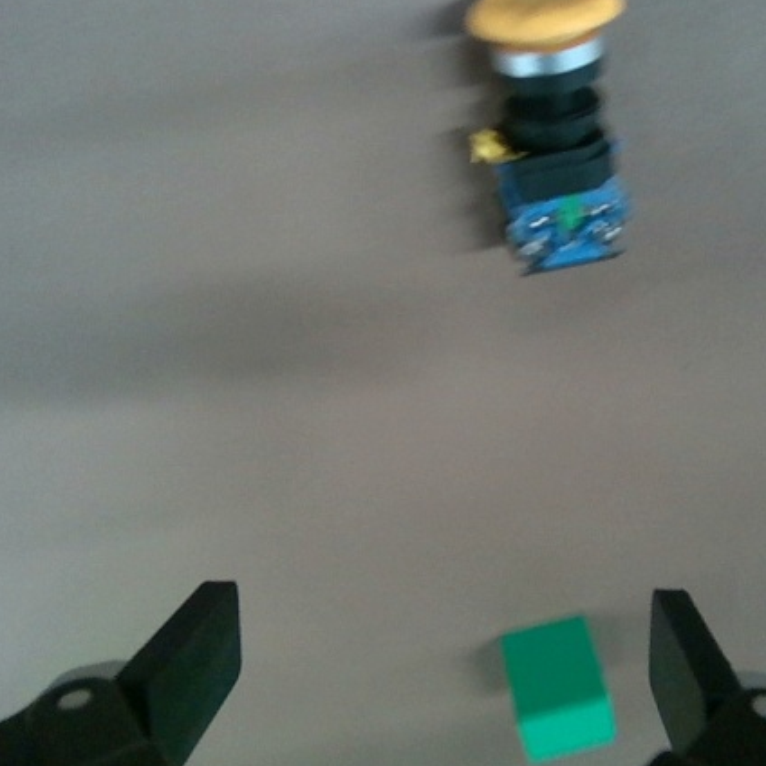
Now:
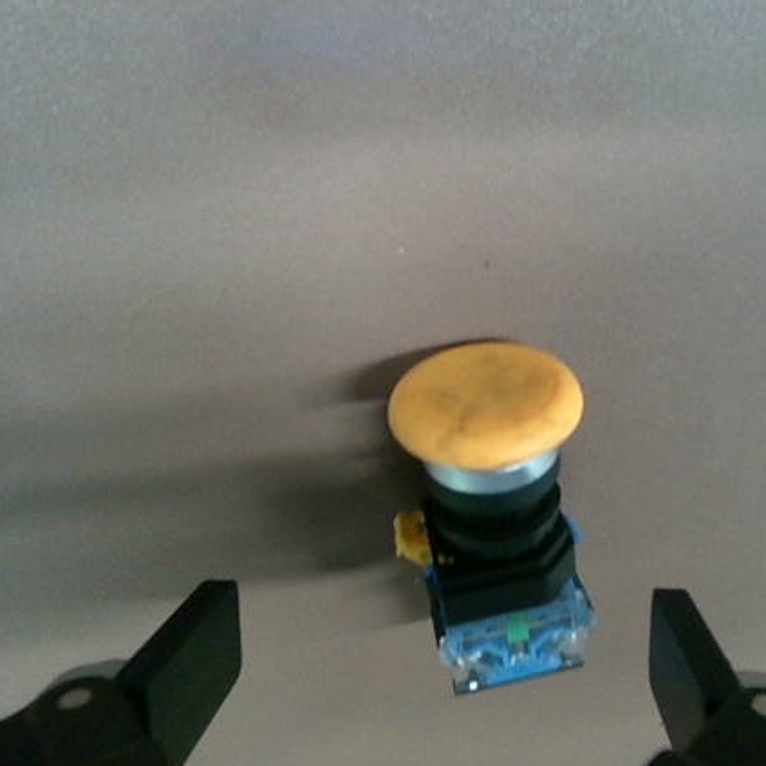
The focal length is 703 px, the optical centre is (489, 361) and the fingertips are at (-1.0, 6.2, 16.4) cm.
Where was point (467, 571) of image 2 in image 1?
[532, 156]
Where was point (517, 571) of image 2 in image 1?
[572, 154]
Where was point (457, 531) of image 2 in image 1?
[526, 121]
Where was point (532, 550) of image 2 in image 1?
[584, 138]
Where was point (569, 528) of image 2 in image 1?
[615, 135]
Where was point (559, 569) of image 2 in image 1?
[604, 153]
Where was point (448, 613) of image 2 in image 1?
[518, 193]
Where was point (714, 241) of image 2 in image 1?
out of view
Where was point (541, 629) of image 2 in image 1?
[592, 217]
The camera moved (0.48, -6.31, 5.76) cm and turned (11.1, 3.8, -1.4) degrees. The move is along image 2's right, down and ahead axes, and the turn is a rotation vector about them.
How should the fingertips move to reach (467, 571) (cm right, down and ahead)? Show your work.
Match in image 1: (532, 156)
Lens distortion: small
Without the rotation = (532, 156) rotated by (-11.1, -3.8, 1.4) degrees = (488, 298)
Shift in y = 298 − 571 = -273 px
Pixels from centre = 298 − 361 = -63 px
Depth = (focal length × move down − pixels from centre × move ahead) ÷ shift = (703 × (-6.31) − (-63) × 5.76) ÷ (-273) = (-4435.93 − (-362.88)) ÷ (-273) = -4073.05 ÷ (-273) = 14.9 cm
Right of the camera = (x − centre x) × depth ÷ focal length = (467 − 489) × 14.9 ÷ 703 = -0.5 cm
Down from the camera = (y − centre y) × depth ÷ focal length = (571 − 361) × 14.9 ÷ 703 = 4.5 cm
Offset = (right, down, depth) − fingertips = (-0.5, 4.5, 14.9) − (-1.0, 6.2, 16.4) = (0.5, -1.7, -1.5) cm
Between the fingers? no
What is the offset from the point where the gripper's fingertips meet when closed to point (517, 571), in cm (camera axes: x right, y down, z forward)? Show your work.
Match in image 1: (572, 154)
Lens distortion: small
Without the rotation = (572, 154) rotated by (-11.1, -3.8, 1.4) degrees = (526, 298)
Shift in y = 298 − 571 = -273 px
Pixels from centre = 298 − 361 = -63 px
Depth = (focal length × move down − pixels from centre × move ahead) ÷ shift = (703 × (-6.31) − (-63) × 5.76) ÷ (-273) = (-4435.93 − (-362.88)) ÷ (-273) = -4073.05 ÷ (-273) = 14.9 cm
Right of the camera = (x − centre x) × depth ÷ focal length = (517 − 489) × 14.9 ÷ 703 = 0.6 cm
Down from the camera = (y − centre y) × depth ÷ focal length = (571 − 361) × 14.9 ÷ 703 = 4.5 cm
Offset = (right, down, depth) − fingertips = (0.6, 4.5, 14.9) − (-1.0, 6.2, 16.4) = (1.6, -1.7, -1.5) cm
Between the fingers? no
